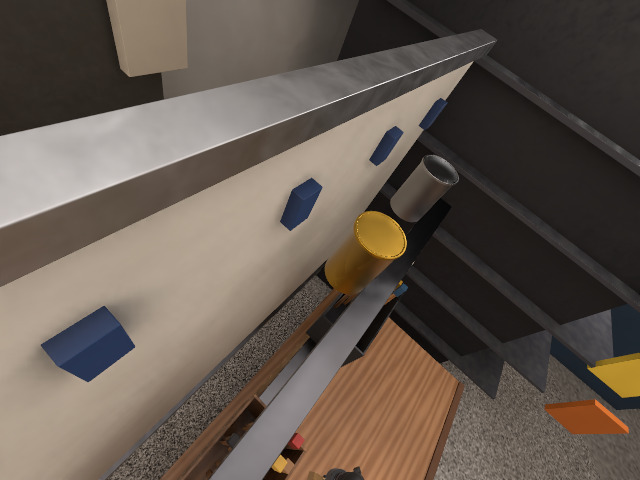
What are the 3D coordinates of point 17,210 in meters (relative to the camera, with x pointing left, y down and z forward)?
(0.174, -0.017, 0.163)

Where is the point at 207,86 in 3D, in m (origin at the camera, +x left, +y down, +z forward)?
(0.597, -0.814, 1.505)

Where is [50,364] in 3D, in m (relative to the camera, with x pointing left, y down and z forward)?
(0.301, 0.139, 0.317)

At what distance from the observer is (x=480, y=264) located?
1.698m

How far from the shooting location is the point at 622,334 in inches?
110.54

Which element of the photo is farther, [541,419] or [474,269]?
[541,419]

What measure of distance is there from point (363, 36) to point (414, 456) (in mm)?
2202

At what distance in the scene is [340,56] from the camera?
159.6cm

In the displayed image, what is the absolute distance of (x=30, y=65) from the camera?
0.785 meters

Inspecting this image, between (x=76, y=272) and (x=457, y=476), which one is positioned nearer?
(x=76, y=272)

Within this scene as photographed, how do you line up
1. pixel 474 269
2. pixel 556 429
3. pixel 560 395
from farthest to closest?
1. pixel 560 395
2. pixel 556 429
3. pixel 474 269

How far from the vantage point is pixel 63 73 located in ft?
2.798

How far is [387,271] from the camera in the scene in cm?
95.0

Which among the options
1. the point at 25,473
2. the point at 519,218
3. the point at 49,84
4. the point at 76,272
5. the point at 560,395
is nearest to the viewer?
the point at 76,272

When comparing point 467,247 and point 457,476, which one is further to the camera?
point 457,476

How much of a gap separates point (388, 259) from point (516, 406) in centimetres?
325.9

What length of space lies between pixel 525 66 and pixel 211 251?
1.442 metres

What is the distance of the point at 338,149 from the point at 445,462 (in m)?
2.851

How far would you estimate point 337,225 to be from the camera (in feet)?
4.100

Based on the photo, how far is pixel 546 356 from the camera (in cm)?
201.6

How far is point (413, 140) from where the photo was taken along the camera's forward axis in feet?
4.023

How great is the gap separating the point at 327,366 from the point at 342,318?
13.7 centimetres

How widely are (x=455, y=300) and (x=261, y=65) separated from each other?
6.521 ft
